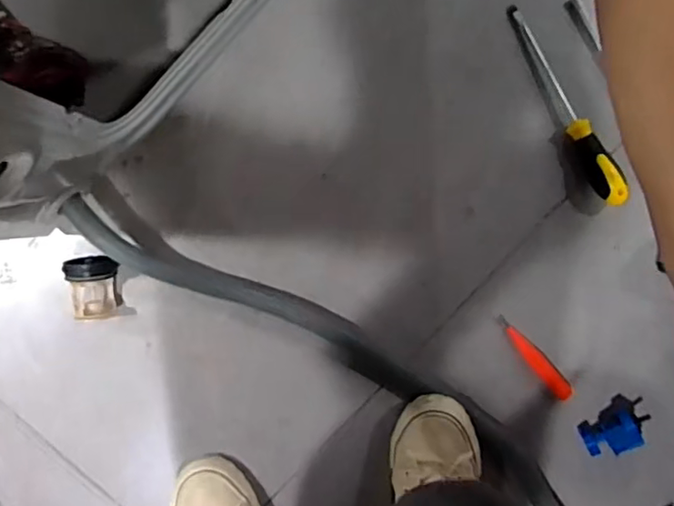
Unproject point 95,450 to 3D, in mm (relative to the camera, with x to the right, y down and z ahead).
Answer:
(-275, 225, 661)

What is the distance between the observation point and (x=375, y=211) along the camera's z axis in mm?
658

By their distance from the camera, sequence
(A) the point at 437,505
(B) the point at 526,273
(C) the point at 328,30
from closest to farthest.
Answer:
(A) the point at 437,505
(C) the point at 328,30
(B) the point at 526,273

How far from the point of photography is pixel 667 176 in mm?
211

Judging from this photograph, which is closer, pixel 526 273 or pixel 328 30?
pixel 328 30

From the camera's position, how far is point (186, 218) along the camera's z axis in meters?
0.64

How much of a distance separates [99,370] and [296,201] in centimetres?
29.2

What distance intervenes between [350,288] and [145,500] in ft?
1.10

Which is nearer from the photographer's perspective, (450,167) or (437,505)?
(437,505)

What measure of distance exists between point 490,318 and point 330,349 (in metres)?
0.19

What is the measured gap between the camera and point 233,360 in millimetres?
649

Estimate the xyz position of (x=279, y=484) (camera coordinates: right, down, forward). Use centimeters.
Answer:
(-6.6, 26.7, 66.9)

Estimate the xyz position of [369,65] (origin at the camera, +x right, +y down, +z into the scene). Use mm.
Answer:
(36, -203, 628)

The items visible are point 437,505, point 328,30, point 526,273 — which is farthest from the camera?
point 526,273

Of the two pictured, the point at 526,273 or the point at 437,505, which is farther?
the point at 526,273

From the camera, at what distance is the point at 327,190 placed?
0.66 meters

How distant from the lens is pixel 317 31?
0.61 meters

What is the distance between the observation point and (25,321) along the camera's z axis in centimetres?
64.1

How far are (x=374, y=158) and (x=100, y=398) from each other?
41.0 cm

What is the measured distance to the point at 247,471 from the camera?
0.66 metres

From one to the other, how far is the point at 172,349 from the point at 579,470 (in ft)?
1.62

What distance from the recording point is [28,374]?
0.65m

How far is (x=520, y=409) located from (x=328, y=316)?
24.3cm
